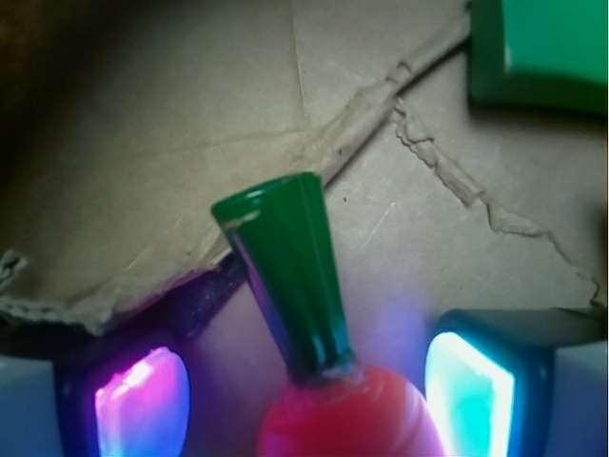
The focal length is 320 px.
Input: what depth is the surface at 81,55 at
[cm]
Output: 8.6
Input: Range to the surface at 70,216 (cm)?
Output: 8.0
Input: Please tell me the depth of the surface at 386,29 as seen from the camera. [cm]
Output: 7.3
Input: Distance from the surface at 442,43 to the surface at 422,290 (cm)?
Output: 5.8
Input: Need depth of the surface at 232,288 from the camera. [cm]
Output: 7.1
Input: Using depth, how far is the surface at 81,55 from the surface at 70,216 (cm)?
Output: 4.8
